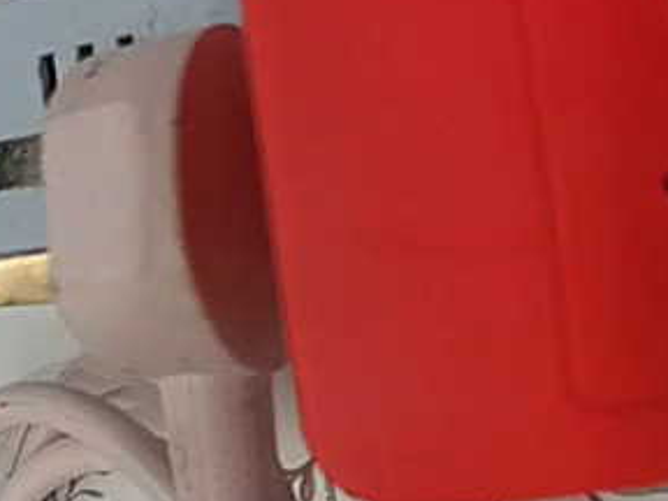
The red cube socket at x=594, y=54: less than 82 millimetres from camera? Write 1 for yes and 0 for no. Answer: 1
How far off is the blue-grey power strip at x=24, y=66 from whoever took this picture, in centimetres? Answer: It's roughly 10.5 centimetres from the lens.
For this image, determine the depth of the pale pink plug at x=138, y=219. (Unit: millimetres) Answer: The depth is 62 millimetres.
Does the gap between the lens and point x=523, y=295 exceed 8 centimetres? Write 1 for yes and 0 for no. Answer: 0
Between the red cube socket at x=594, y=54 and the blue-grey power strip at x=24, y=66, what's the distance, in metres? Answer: Straight line: 0.091 metres.
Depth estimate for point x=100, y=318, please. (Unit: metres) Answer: It's roughly 0.065 metres from the lens.
